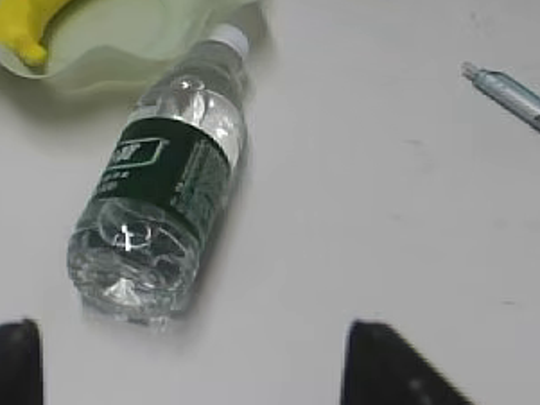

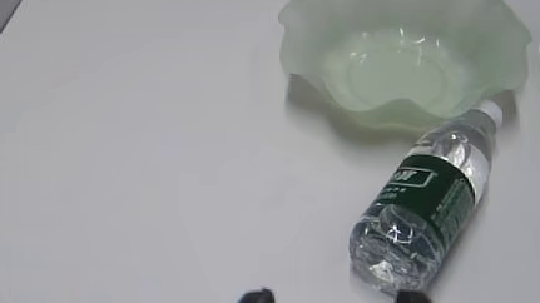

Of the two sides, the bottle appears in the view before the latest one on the left.
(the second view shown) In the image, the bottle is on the right.
